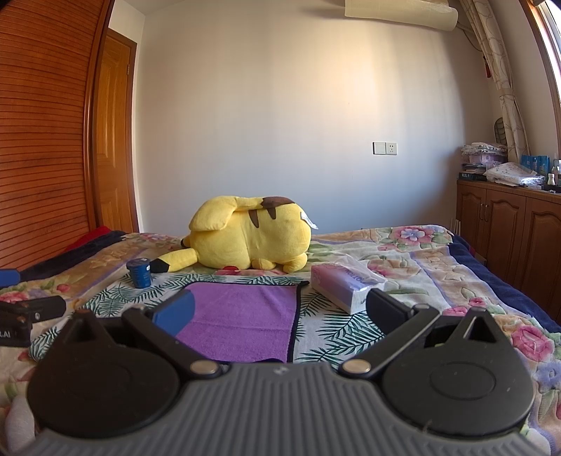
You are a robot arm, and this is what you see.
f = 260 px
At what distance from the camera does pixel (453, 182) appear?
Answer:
153.7 cm
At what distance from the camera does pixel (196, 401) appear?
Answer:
4.3 cm
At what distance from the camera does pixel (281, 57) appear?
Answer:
151.3 cm
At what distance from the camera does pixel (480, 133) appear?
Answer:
140.9 cm
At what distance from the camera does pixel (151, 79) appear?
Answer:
163.8 cm
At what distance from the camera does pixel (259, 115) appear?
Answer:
162.7 cm
